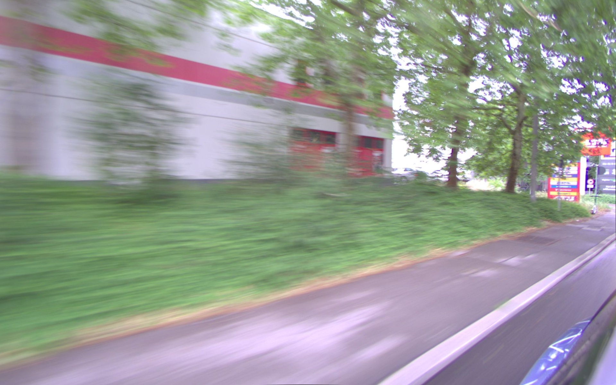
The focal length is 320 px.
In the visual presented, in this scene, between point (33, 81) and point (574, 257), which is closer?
point (33, 81)

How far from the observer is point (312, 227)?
5.01 meters

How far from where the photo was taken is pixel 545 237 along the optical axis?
29.9 feet

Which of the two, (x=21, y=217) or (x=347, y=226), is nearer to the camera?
(x=21, y=217)

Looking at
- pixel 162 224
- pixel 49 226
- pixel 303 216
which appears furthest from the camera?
pixel 303 216

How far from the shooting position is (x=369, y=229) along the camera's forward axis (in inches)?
237

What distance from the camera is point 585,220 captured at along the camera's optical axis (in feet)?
47.6

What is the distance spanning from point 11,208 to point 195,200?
7.54 ft

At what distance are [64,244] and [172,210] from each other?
7.51ft

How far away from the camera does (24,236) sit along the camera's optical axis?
3.24 meters

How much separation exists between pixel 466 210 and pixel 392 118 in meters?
4.07

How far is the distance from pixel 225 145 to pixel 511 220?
11.0m

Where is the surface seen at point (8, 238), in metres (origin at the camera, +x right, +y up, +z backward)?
(-2.93, -0.47, -3.17)

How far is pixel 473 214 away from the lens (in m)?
8.57

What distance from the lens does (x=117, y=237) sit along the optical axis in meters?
4.02

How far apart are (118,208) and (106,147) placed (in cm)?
100

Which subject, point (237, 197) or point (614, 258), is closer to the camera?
point (237, 197)

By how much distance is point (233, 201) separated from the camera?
5190 millimetres

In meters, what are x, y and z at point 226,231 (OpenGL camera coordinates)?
(-1.06, -0.56, -4.39)

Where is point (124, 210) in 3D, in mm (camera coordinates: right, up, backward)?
(-2971, -341, -5293)

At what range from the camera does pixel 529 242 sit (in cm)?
825

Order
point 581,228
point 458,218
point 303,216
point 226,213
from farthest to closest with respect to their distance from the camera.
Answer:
point 581,228, point 458,218, point 303,216, point 226,213

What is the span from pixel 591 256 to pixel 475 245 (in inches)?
89.9
